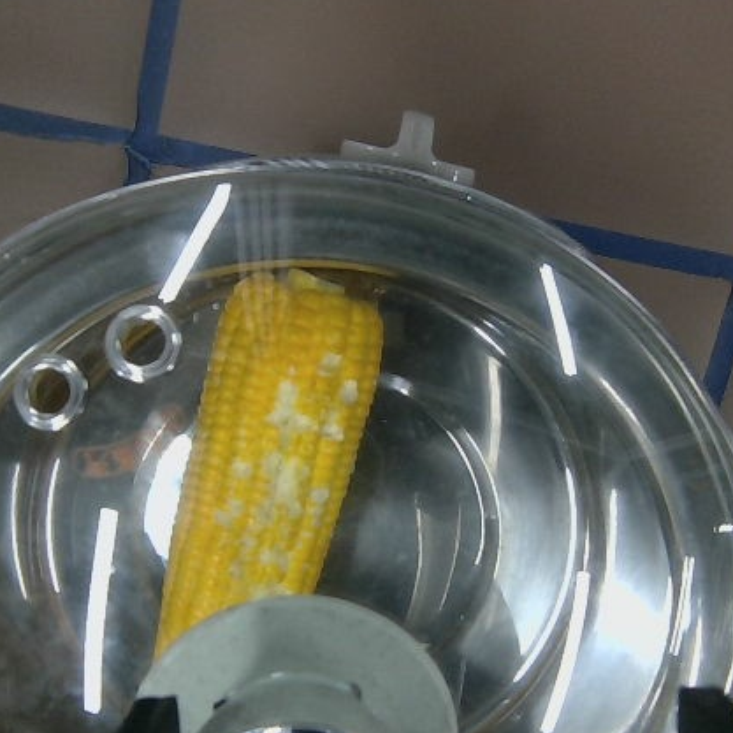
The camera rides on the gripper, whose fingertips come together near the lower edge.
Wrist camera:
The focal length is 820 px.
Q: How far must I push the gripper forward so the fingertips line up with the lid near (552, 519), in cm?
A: 12.6 cm
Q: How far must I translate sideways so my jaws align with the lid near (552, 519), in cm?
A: right: 5.4 cm
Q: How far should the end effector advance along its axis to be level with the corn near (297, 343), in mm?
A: 84 mm
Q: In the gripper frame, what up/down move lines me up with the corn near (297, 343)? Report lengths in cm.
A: up: 6.9 cm
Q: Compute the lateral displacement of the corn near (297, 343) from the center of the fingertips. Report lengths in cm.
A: left: 3.1 cm
